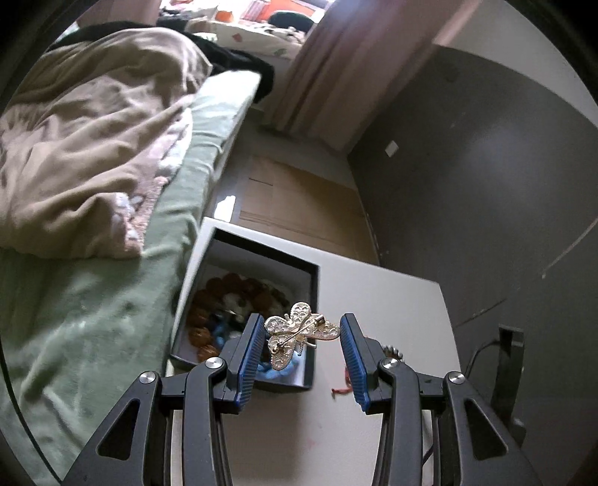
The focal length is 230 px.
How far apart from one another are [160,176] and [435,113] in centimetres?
123.4

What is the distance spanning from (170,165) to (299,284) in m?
0.247

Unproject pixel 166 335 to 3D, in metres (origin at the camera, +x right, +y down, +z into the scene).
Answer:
(-0.131, 0.074, 0.188)

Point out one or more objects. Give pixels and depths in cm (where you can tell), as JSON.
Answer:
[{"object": "box", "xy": [311, 299]}, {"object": "brooch", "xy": [299, 335], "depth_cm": 11.6}]

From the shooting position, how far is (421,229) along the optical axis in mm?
891

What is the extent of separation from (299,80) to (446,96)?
32.80 inches

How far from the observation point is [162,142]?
0.883ft

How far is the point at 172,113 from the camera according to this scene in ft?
0.975

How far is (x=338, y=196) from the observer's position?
1.263m

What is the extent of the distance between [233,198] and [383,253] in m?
0.745

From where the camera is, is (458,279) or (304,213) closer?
(458,279)

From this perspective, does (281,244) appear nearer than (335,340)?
No

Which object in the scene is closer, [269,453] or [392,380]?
[392,380]

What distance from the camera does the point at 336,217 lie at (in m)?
1.149

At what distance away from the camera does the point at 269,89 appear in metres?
0.948

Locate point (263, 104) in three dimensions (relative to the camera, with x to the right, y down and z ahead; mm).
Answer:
(-238, -1004, 1229)

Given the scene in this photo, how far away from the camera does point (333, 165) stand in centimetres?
146.1

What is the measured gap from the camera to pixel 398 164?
1082mm
